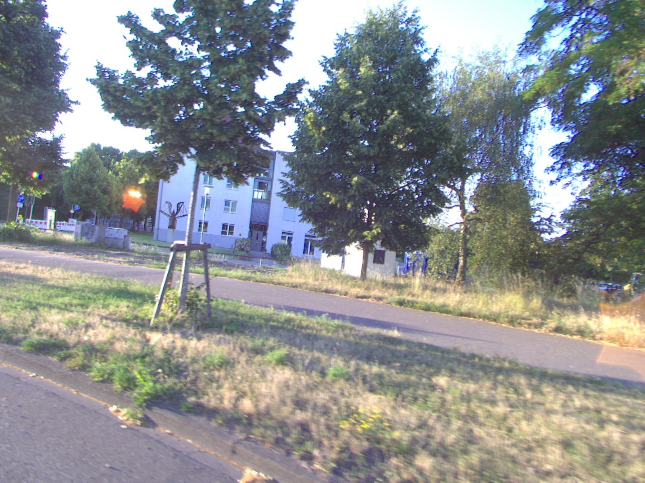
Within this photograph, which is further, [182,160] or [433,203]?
[433,203]

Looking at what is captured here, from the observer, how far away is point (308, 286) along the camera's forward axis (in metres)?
12.8

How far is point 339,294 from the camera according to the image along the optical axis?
1221 centimetres

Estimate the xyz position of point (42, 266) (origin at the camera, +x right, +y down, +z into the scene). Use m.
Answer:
(-8.41, 0.72, 11.75)

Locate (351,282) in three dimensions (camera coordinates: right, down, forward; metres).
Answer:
(1.01, 1.40, 13.93)

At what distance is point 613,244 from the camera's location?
1928 cm

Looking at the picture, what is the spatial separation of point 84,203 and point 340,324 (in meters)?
57.6

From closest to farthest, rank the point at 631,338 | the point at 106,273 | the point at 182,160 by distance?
the point at 182,160, the point at 631,338, the point at 106,273

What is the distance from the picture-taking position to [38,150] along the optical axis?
776 inches

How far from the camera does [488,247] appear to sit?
17.5m

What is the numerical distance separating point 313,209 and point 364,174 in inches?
85.0

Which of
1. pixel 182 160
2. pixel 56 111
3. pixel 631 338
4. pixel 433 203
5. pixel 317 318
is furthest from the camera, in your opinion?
pixel 433 203

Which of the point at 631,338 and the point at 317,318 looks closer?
the point at 317,318

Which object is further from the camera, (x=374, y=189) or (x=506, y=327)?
(x=374, y=189)

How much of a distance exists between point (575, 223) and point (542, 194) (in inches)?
124

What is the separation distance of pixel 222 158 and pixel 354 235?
7.95 m

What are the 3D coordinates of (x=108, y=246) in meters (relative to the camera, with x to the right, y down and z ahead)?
(-12.24, 0.29, 22.42)

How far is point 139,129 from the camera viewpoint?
575 cm

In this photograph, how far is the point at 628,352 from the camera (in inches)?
325

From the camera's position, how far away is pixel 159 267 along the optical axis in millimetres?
14625

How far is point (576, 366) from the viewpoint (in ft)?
21.7

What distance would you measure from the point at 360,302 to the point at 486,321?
3.35m

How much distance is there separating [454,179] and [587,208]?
10.2 meters
